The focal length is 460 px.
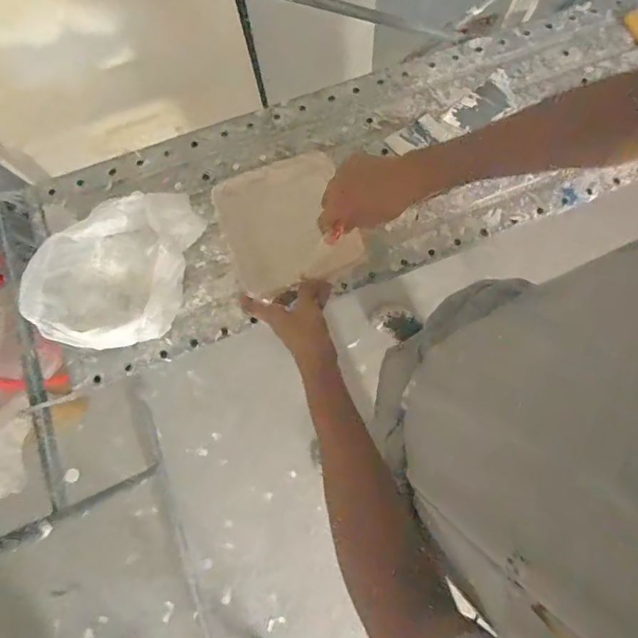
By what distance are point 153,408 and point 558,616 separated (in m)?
1.378

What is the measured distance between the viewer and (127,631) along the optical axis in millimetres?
1456

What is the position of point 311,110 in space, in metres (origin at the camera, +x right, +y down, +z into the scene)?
(-0.012, -0.388, 0.798)

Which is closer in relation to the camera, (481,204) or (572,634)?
(572,634)

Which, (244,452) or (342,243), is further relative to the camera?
(244,452)

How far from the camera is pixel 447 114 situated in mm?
785

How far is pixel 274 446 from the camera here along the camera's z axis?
156.8cm

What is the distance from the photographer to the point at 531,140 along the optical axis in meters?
0.452

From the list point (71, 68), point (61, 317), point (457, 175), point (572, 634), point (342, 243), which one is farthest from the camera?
point (71, 68)

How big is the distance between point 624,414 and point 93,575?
1.629 metres

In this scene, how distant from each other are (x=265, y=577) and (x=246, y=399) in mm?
515

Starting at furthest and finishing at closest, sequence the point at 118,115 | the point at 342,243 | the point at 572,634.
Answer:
1. the point at 118,115
2. the point at 342,243
3. the point at 572,634

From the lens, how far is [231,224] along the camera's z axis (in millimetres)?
697

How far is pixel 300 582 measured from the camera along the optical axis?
4.818 feet

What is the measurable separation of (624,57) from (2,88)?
116.4cm

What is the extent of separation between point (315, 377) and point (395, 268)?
0.275 m

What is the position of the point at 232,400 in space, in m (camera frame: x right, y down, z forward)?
(-0.278, 0.252, 1.558)

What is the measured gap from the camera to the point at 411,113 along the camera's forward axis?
79.3 centimetres

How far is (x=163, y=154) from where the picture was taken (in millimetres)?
789

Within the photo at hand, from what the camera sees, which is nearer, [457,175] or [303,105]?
[457,175]

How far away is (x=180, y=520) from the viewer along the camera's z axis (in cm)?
142.5

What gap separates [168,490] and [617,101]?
1429mm

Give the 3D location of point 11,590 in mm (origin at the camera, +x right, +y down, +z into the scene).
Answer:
(-832, 721, 1376)
